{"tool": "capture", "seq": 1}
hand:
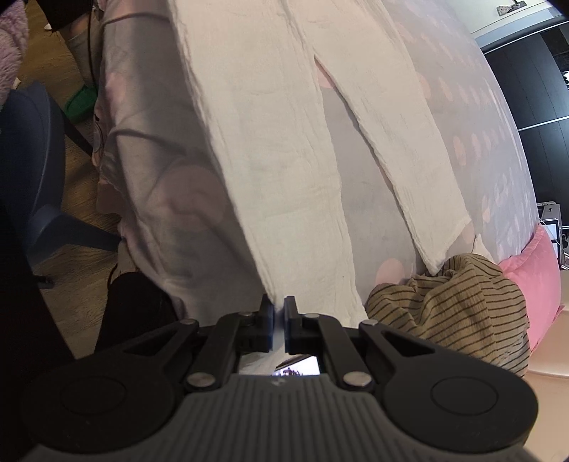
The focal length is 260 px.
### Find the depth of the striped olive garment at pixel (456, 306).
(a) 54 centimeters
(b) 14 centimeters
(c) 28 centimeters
(c) 28 centimeters

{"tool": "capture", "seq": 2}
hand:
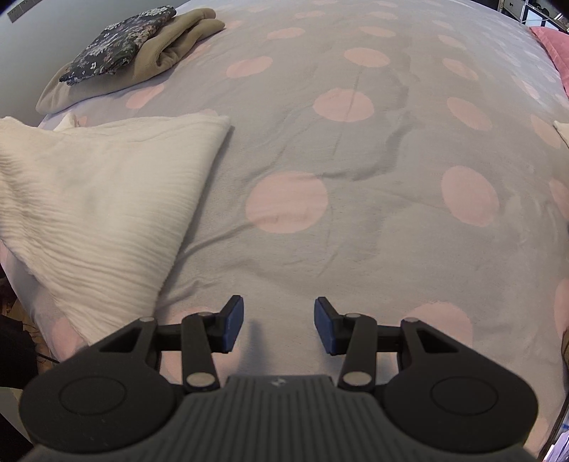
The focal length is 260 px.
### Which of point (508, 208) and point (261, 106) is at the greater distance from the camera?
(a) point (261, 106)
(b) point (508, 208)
(a) point (261, 106)

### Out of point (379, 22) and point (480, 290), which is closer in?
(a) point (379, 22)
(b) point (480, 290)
(b) point (480, 290)

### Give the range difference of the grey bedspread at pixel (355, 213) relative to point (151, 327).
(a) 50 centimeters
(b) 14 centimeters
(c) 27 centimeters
(b) 14 centimeters

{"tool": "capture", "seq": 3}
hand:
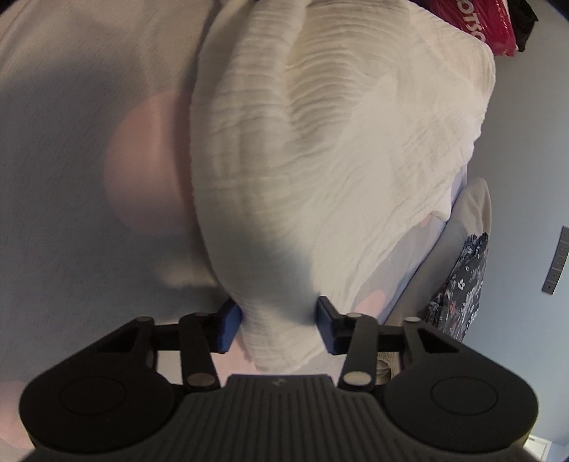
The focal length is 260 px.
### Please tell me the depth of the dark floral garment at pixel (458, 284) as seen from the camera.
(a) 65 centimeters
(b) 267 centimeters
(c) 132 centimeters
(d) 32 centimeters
(d) 32 centimeters

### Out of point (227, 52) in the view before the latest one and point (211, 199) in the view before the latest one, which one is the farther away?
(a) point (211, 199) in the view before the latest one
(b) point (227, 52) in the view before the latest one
(b) point (227, 52) in the view before the latest one

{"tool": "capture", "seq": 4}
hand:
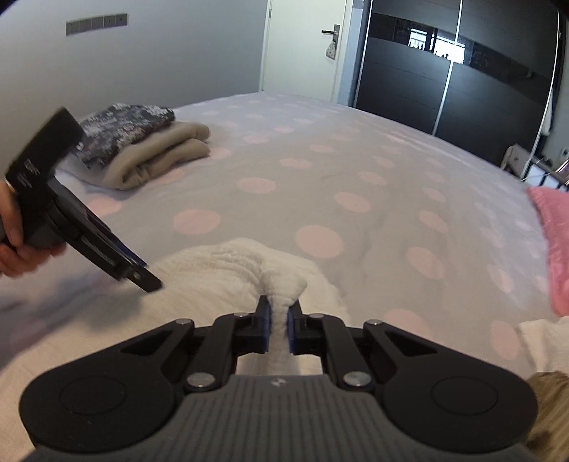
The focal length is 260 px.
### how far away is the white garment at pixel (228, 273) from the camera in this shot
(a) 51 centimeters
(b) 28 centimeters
(b) 28 centimeters

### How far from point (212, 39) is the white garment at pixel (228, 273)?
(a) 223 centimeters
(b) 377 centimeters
(a) 223 centimeters

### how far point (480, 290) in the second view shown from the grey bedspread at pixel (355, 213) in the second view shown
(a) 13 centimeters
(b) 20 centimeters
(a) 13 centimeters

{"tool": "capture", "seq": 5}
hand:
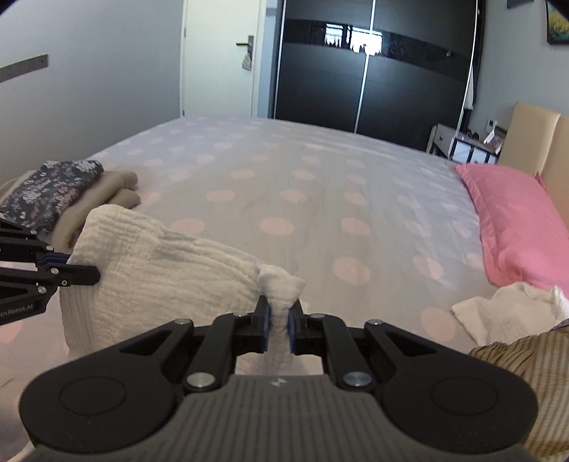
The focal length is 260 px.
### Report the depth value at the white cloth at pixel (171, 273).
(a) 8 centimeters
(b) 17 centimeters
(b) 17 centimeters

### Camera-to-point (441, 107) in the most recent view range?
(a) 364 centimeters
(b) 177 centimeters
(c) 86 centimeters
(b) 177 centimeters

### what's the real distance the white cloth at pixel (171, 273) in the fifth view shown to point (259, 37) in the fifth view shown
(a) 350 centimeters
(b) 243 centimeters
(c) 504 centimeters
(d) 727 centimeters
(b) 243 centimeters

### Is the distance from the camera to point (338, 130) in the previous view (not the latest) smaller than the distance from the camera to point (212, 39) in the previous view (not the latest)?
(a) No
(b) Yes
(b) Yes

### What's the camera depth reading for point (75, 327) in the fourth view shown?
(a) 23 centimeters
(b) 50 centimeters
(a) 23 centimeters

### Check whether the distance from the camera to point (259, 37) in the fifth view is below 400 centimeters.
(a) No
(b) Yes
(b) Yes

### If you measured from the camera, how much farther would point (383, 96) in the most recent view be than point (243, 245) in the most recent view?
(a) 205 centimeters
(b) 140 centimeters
(b) 140 centimeters

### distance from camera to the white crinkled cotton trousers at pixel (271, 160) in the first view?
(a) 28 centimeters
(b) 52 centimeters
(a) 28 centimeters

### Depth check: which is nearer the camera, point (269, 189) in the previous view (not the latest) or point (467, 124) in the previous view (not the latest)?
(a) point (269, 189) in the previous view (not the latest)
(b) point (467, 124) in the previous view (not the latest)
(a) point (269, 189) in the previous view (not the latest)

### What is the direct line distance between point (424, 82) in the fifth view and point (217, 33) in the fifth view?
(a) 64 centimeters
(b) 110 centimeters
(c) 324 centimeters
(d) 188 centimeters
(d) 188 centimeters

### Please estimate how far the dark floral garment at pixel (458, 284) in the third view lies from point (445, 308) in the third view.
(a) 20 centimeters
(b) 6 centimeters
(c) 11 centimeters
(b) 6 centimeters

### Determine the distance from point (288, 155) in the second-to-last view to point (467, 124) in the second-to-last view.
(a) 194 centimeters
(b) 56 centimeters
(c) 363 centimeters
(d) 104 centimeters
(a) 194 centimeters

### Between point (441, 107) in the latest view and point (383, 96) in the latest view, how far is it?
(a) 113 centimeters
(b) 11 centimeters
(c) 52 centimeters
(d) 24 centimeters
(c) 52 centimeters

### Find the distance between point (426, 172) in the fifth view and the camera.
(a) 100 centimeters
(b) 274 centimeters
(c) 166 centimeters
(a) 100 centimeters

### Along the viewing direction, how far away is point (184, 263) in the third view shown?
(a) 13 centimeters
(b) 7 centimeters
(a) 13 centimeters

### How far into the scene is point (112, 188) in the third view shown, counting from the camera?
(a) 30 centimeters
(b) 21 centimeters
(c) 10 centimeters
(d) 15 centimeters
(c) 10 centimeters

